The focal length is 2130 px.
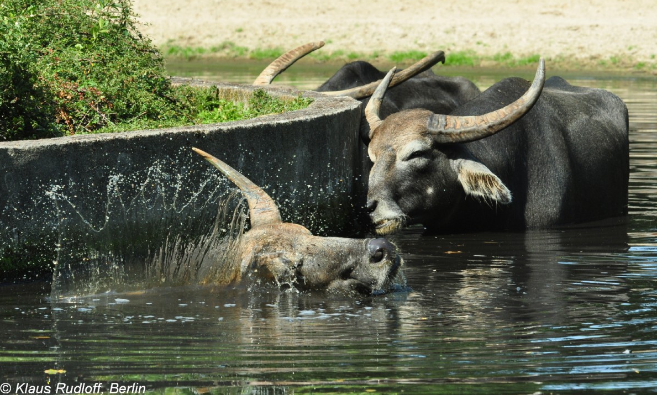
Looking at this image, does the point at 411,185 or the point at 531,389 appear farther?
the point at 411,185

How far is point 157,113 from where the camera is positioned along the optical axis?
18.4 metres

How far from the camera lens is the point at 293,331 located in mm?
11859

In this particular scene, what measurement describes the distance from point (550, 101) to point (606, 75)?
3910 cm

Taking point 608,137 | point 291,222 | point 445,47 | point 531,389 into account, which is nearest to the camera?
point 531,389

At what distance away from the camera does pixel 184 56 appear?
72.1 meters

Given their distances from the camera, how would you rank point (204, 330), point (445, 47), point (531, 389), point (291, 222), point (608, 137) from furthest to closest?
point (445, 47)
point (608, 137)
point (291, 222)
point (204, 330)
point (531, 389)

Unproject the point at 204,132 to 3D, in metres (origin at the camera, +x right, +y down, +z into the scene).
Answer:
(-0.87, -0.46, 14.96)

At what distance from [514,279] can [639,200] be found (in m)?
7.70

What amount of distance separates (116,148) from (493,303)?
108 inches

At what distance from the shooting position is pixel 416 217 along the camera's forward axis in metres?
18.4

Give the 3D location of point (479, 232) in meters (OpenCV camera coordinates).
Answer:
(1.37, 0.32, 19.28)

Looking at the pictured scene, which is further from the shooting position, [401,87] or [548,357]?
[401,87]

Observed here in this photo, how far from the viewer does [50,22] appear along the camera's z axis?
19251mm

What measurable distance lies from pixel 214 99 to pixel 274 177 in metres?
5.29

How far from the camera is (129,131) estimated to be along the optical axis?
14438mm

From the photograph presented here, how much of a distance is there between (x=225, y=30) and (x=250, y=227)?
197 ft

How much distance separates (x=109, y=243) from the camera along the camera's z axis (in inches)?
557

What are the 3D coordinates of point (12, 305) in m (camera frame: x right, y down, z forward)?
(-1.91, 0.65, 12.93)

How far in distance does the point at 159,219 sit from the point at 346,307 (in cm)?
213

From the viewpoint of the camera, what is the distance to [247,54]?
71626 mm

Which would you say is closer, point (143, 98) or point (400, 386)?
point (400, 386)

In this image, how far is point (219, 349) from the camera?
11.0 m
